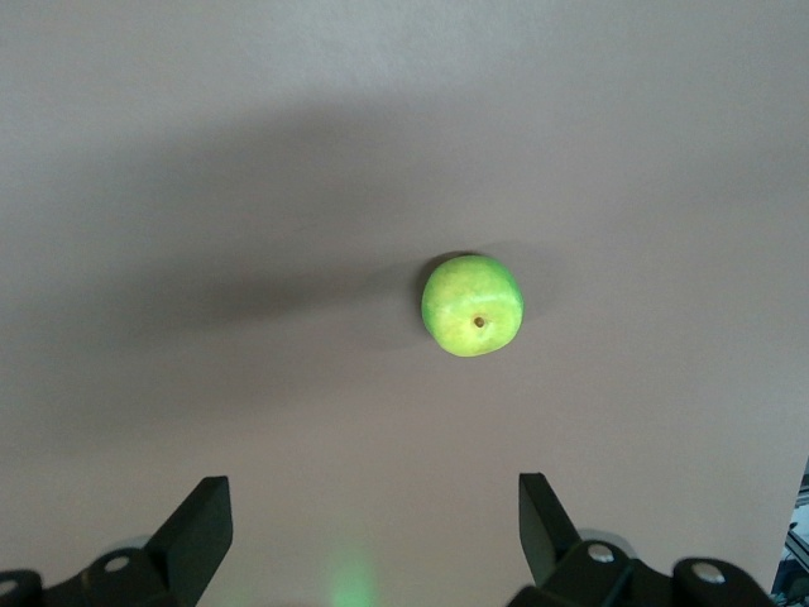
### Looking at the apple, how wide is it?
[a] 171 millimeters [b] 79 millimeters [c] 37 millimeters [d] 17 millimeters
[b] 79 millimeters

